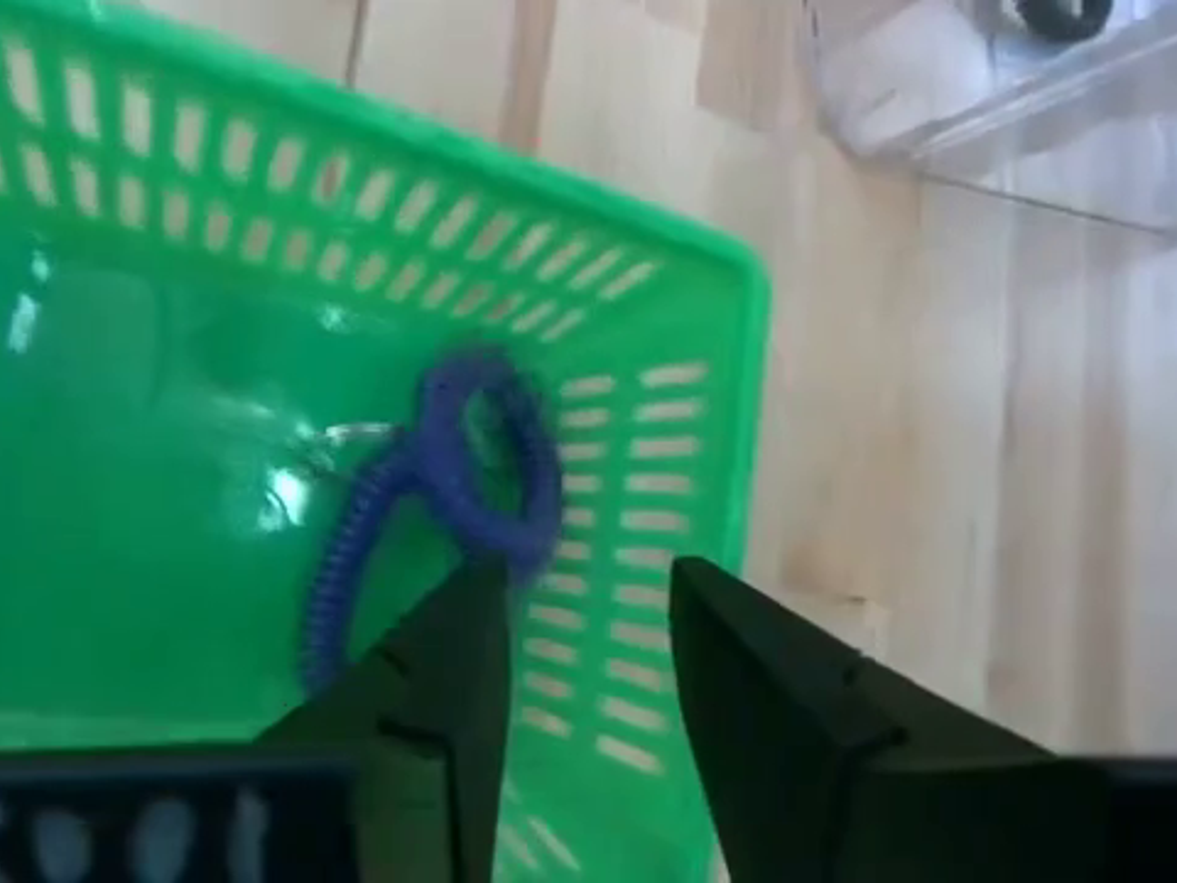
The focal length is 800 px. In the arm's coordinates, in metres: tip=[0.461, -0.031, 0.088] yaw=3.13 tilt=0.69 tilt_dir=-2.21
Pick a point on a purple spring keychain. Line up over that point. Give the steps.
Purple spring keychain: at (449, 491)
Where the gripper would land: (439, 593)
Error right in the image ≈ -0.003 m
Error up in the image ≈ 0.020 m
Image right, in the arm's axes = (cos(yaw), sin(yaw)) = (cos(3.13), sin(3.13)) = (-1.000, 0.012)
Image up, in the arm's axes = (-sin(yaw), cos(yaw)) = (-0.012, -1.000)
Move = error right × image right + error up × image up = -0.003 × (-1.000, 0.012) + 0.020 × (-0.012, -1.000) = (0.003, -0.020) m
New position = tip + move = (0.461, -0.031) + (0.003, -0.020) = (0.464, -0.051) m
Distance to move = √(0.003² + (-0.020)²) = 0.02022 m
Lined up already (within 0.02 m)? 0.02022 ≥ 0.02, so no
